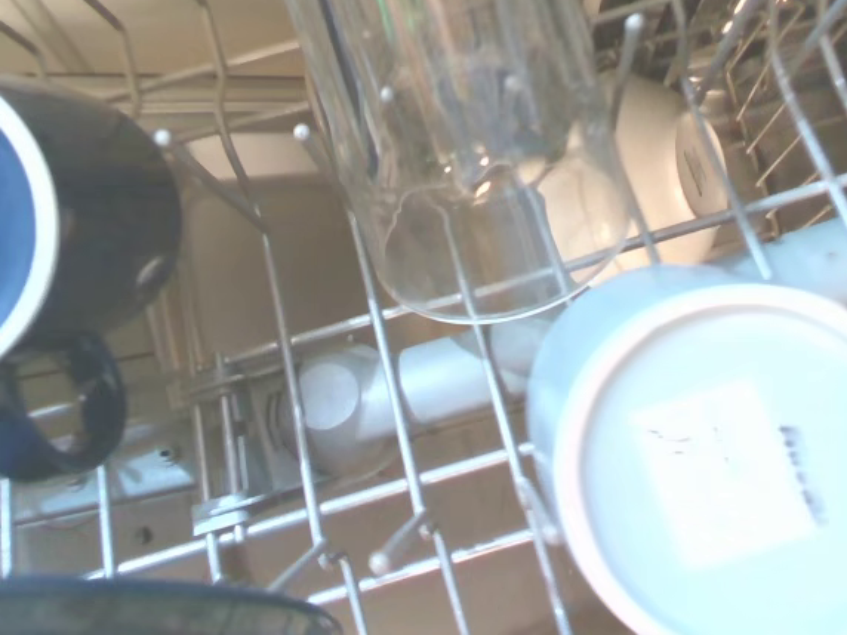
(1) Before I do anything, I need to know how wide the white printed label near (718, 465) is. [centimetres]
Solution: 2.6 centimetres
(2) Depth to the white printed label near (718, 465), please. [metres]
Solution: 0.176 metres
